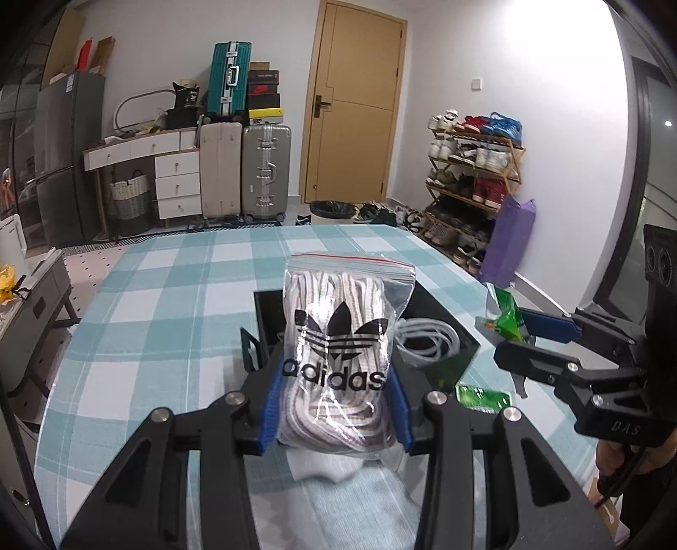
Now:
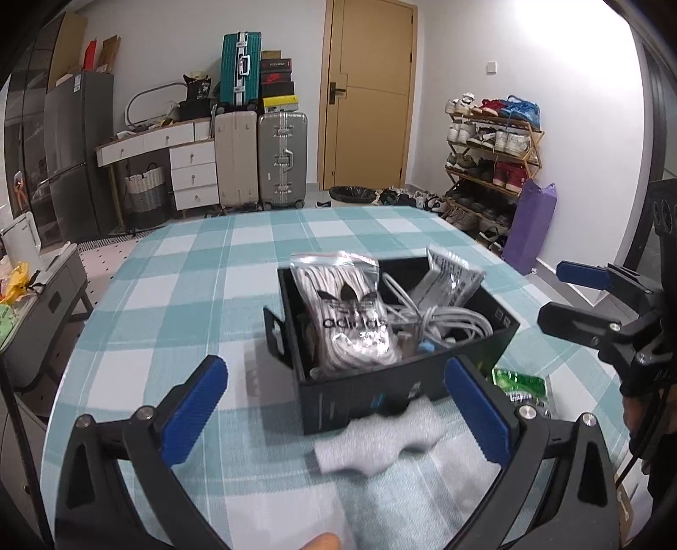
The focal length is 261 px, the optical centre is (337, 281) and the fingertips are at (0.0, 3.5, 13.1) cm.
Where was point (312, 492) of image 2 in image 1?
[285, 495]
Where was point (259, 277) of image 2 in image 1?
[238, 295]
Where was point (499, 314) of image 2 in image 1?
[461, 334]
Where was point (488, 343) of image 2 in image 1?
[451, 360]
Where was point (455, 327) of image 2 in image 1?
[421, 336]
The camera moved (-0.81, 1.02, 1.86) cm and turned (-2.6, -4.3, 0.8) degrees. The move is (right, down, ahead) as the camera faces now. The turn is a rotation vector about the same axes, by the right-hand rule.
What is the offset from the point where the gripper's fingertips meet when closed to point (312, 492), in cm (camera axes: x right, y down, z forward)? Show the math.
Match in image 1: (285, 495)
Lens distortion: too large to triangulate
Estimated depth ≈ 12.8 cm
Right of the camera ≈ -1.6 cm
Down from the camera ≈ 13.8 cm
Offset = (right, down, depth) − fingertips = (-1.6, 13.8, 12.8) − (0.0, 3.5, 13.1) = (-1.6, 10.3, -0.3) cm
Would closing now pinch that exact spot? no
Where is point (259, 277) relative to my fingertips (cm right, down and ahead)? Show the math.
Match in image 1: (238, 295)
Lens distortion: small
Corrected for the turn = (238, 295) rotated by (2.6, 4.3, -0.8) degrees = (260, 284)
Disparity in y = 284 − 277 = 7 px, too small to triangulate
Estimated depth ≈ 33.3 cm
Right of the camera ≈ -10.2 cm
Down from the camera ≈ -0.5 cm
Offset = (right, down, depth) − fingertips = (-10.2, -0.5, 33.3) − (0.0, 3.5, 13.1) = (-10.2, -4.0, 20.2) cm
Would closing now pinch that exact spot? no
